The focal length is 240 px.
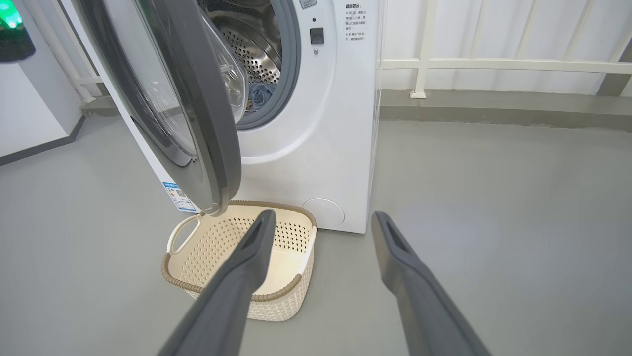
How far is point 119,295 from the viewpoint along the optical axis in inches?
20.85

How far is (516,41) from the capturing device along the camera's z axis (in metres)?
0.897

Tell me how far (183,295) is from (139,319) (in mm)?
90

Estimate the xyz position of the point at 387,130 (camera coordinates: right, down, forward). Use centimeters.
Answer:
(29.8, -19.0, 99.7)

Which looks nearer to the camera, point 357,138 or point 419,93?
point 357,138

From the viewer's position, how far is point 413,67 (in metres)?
0.978

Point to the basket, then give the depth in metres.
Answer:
(213, 246), 0.556 metres

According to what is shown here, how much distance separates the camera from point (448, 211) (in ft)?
2.030

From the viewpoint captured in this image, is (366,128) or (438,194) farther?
(438,194)

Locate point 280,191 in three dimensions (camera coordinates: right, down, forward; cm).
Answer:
(-8.1, 3.4, 55.9)

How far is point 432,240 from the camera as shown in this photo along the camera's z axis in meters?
0.557

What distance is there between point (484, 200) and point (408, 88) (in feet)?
2.086

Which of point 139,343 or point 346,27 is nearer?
point 346,27

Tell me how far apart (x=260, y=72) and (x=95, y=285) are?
69.3cm

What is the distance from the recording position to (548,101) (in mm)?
930

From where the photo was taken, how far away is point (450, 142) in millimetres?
875

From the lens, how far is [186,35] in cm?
16.4

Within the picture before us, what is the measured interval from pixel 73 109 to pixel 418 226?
1.967 metres
